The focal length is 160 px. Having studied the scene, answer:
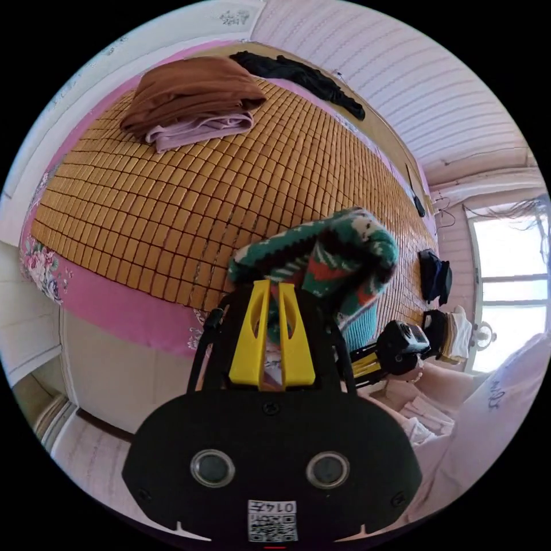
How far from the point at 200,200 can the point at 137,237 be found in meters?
0.133

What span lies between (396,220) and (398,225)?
2.8 centimetres

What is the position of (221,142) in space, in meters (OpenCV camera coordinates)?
(-0.130, -0.313, 0.271)

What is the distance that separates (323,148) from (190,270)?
1.722ft

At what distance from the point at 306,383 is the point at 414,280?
91.5 centimetres

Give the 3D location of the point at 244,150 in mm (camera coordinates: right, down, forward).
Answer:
(-78, -301, 295)

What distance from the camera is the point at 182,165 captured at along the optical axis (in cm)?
23.8

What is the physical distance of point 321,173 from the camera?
388 millimetres

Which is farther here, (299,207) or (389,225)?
(389,225)

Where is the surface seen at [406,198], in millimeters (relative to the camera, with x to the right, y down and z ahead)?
(766, -488, 703)

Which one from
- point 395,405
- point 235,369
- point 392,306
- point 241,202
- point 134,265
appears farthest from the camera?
point 395,405

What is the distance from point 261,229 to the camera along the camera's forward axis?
305 millimetres

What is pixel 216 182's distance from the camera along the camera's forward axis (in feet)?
0.880

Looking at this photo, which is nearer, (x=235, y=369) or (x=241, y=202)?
(x=235, y=369)

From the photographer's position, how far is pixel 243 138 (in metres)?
0.293

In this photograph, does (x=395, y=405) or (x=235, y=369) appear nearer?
(x=235, y=369)

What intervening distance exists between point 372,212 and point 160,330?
0.704m

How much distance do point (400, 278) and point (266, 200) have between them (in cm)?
62.9

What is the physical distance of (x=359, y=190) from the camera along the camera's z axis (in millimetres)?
467

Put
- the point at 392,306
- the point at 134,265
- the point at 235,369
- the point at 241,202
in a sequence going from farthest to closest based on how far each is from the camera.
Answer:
the point at 392,306
the point at 241,202
the point at 134,265
the point at 235,369

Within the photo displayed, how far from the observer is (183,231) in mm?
246

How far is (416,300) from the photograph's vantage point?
680 millimetres

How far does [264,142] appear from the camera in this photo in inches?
12.44
